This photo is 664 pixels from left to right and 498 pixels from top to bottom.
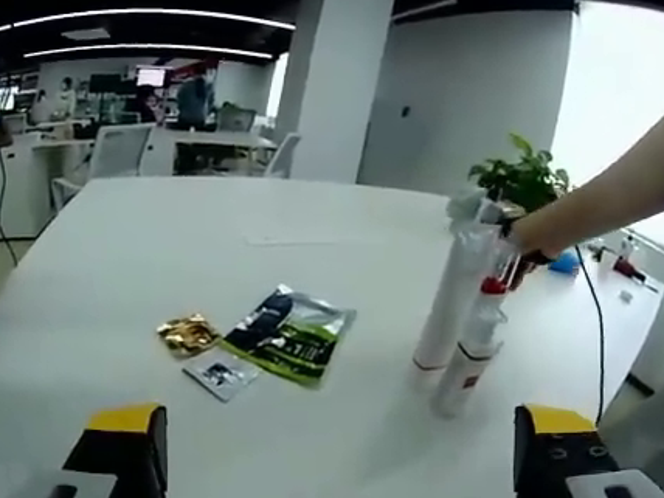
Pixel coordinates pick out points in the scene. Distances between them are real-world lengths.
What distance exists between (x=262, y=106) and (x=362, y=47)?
3.465 m

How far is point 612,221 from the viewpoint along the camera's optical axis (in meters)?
0.246

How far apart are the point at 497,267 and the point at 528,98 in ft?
8.985

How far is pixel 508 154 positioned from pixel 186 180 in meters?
2.524

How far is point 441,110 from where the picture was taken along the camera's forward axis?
305.0cm

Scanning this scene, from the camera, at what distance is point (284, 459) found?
0.223 meters

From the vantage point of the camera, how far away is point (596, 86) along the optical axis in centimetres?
166.5

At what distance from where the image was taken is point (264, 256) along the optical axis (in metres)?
0.569

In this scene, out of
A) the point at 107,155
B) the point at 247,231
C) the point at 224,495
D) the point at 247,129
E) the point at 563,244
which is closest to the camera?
the point at 224,495

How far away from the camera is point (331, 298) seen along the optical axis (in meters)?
0.477

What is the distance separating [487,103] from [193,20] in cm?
486.3

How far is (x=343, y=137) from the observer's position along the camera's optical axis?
309.1 centimetres

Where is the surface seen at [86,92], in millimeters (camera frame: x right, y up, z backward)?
(-4060, 2618, -3813)

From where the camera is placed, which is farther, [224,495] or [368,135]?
[368,135]

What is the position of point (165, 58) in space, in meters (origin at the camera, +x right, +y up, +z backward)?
(-3.192, 3.653, -4.901)

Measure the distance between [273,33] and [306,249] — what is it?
6.094 meters

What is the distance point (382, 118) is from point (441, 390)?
4004 mm

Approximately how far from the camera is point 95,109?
3964 millimetres

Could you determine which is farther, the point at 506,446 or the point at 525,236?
the point at 525,236

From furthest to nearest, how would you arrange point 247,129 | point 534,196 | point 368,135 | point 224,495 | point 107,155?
point 368,135
point 247,129
point 107,155
point 534,196
point 224,495

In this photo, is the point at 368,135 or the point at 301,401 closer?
the point at 301,401

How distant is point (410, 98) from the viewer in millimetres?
3417

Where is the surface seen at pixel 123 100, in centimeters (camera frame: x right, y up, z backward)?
(-320.2, 230.4, -391.2)
